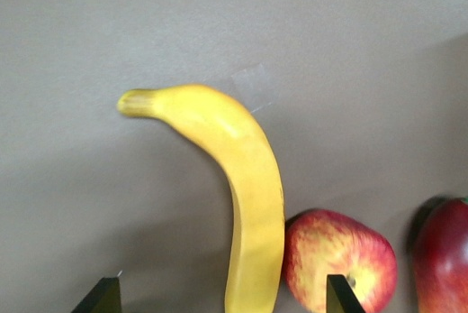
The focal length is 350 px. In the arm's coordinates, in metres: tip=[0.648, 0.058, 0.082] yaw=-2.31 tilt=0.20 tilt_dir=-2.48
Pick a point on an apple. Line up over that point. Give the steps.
Apple: at (340, 262)
Going straight down, the gripper lands at: (208, 221)
Gap right in the picture ≈ 0.074 m
Gap up in the picture ≈ -0.012 m
Picture right, in the arm's axes = (cos(yaw), sin(yaw)) = (cos(-2.31), sin(-2.31)) = (-0.674, -0.739)
Picture up, in the arm's axes = (-sin(yaw), cos(yaw)) = (0.739, -0.674)
Move = gap right * picture right + gap up * picture up = 0.074 * (-0.674, -0.739) + (-0.012) * (0.739, -0.674) = (-0.059, -0.047) m
Target = tip + move = (0.648, 0.058) + (-0.059, -0.047) = (0.589, 0.011) m
Length of the move = sqrt((-0.059)^2 + (-0.047)^2) = 0.075 m
Lined up before moving (within 0.02 m)? 0.075 >= 0.02, so no
